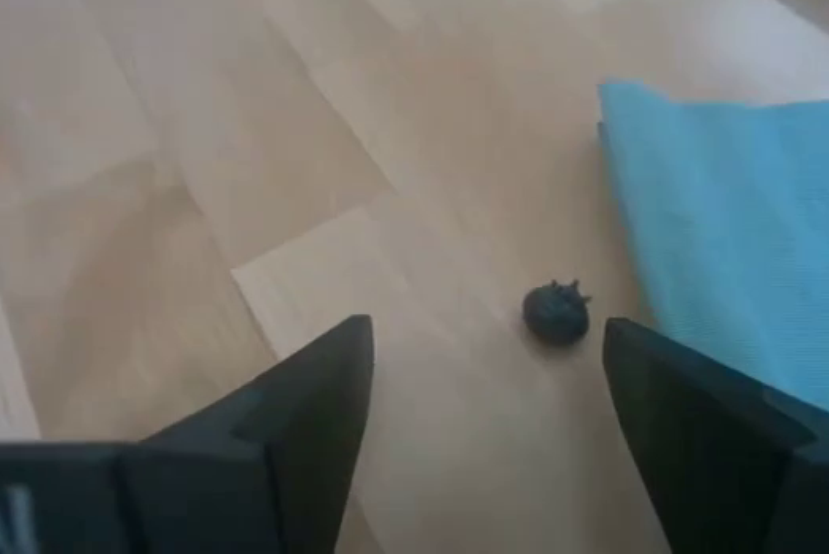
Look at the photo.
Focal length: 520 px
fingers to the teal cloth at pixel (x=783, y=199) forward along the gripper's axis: 30 millimeters
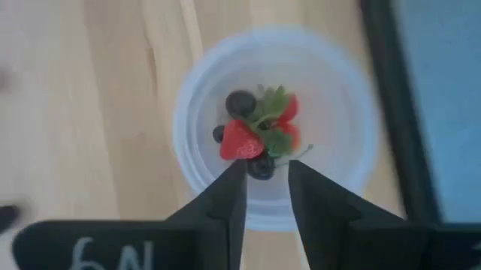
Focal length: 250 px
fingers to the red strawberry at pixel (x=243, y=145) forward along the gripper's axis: 55 millimeters
